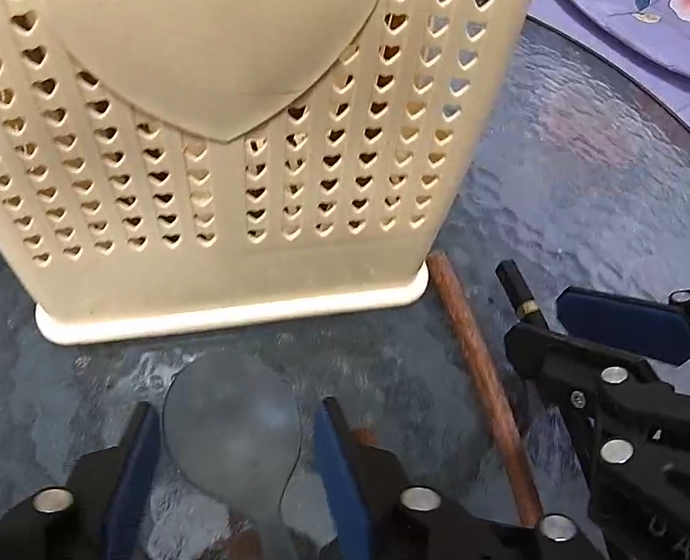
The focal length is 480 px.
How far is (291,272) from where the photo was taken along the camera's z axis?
133 millimetres

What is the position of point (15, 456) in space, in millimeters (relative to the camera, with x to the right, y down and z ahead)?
(-93, 52, 106)

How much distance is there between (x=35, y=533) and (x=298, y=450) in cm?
7.7

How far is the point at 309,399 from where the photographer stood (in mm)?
135

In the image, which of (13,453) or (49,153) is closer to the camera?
(49,153)

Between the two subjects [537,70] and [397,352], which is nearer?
[397,352]

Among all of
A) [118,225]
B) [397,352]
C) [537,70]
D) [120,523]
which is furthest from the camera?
[537,70]

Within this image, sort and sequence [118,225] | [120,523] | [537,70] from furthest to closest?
1. [537,70]
2. [118,225]
3. [120,523]

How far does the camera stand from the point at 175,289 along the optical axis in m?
0.127

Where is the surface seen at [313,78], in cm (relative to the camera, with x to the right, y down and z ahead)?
(-0.5, -3.8, 8.3)

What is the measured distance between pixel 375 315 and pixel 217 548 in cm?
8.8

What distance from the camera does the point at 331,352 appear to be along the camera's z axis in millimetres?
146

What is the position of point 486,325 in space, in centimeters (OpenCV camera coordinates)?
(5.0, 1.6, 16.1)

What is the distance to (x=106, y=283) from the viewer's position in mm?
117

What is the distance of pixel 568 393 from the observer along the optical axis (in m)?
0.118

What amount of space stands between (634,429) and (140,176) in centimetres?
12.1

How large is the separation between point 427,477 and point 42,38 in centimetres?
13.7

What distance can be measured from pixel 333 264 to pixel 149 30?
8.4cm

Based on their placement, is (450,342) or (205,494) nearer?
(205,494)

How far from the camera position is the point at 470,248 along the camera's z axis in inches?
7.22

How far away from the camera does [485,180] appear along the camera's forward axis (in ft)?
0.701

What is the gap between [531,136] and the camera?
0.250m

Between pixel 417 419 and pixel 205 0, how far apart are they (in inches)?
4.72
